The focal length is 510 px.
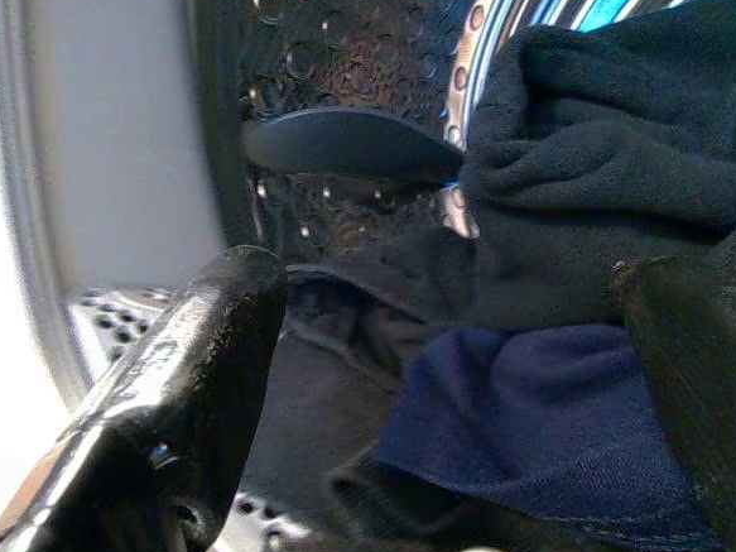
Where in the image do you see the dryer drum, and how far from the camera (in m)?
[352,58], 0.421 m

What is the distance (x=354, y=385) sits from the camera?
0.171 m

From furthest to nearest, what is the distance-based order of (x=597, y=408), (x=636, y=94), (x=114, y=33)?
(x=114, y=33) > (x=636, y=94) > (x=597, y=408)

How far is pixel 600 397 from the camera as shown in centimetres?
10.7

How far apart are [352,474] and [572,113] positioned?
11.4 centimetres

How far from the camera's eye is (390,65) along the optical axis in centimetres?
46.0

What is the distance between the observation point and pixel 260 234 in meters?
0.295

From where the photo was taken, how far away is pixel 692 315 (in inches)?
2.95

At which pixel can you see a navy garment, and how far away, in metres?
(543, 425), 0.115 metres

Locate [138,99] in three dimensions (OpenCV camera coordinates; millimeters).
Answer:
(-91, -70, 203)

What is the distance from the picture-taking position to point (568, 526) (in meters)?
0.096

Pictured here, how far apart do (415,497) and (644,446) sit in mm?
50

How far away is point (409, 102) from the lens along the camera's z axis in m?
0.494

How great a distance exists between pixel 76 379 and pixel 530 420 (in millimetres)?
137

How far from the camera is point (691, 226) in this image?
114 millimetres

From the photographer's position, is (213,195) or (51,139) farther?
(213,195)

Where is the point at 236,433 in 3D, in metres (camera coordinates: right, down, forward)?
(-0.018, 0.021, 0.069)

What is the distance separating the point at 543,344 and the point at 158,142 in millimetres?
171

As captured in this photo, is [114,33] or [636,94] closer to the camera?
[636,94]
